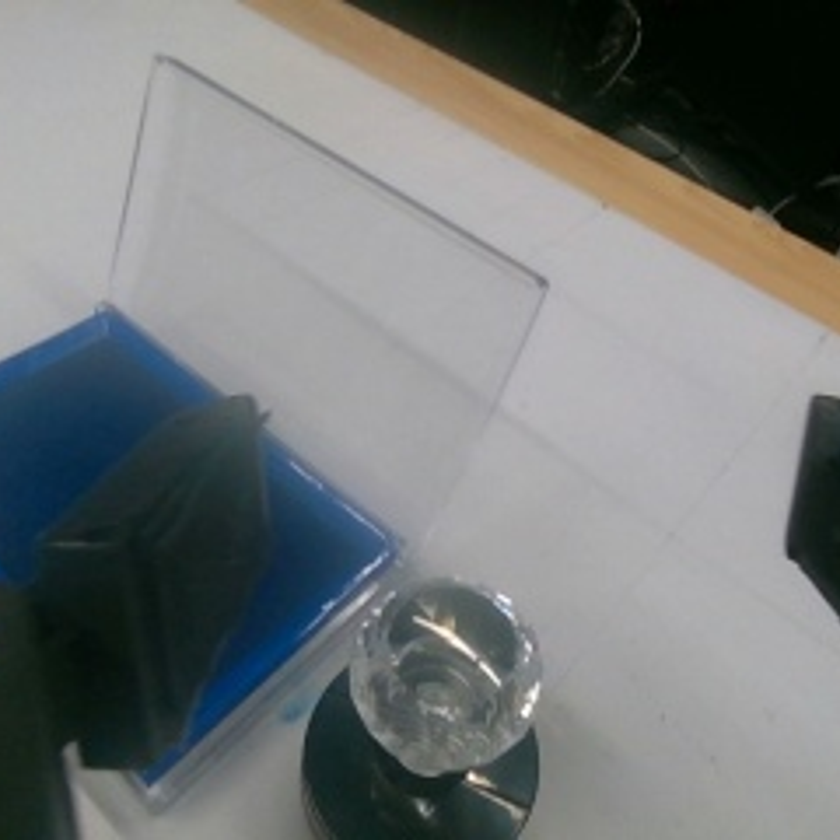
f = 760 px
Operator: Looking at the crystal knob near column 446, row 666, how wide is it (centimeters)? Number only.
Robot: 3.3
